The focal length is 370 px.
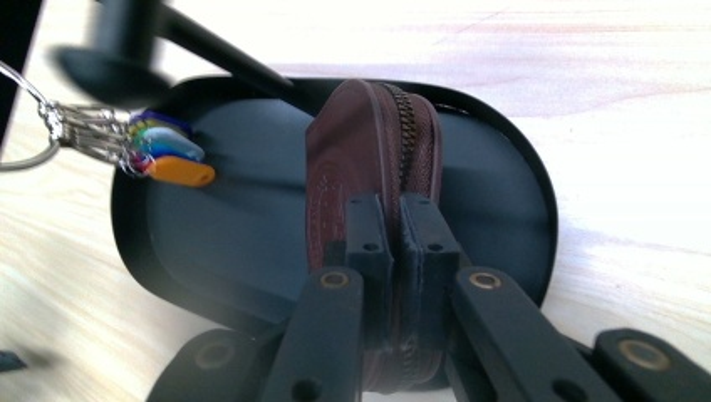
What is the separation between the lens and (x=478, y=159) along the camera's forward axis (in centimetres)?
19.1

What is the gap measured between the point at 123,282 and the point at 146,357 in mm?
65

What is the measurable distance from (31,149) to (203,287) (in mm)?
289

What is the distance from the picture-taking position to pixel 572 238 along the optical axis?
17.2cm

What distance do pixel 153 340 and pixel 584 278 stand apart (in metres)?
0.291

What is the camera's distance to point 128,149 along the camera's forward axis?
0.226 m

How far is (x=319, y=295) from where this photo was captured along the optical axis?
0.221 feet

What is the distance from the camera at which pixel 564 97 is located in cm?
18.0

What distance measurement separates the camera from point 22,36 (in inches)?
17.97

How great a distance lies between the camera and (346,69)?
0.770 ft

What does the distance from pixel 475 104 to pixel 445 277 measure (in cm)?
12.2

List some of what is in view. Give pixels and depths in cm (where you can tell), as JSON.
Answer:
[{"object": "pouch", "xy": [369, 151]}, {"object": "tray", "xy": [252, 233], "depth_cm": 24.9}]

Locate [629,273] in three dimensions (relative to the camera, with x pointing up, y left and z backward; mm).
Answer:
(-32, -123, -161)

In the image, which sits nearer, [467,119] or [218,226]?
[467,119]

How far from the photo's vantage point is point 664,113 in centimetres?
16.3

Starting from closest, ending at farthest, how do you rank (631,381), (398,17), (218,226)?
(631,381)
(398,17)
(218,226)

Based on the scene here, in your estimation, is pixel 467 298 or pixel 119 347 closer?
pixel 467 298

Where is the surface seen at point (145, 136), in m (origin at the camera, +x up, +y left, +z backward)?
(0.042, 0.134, -0.232)
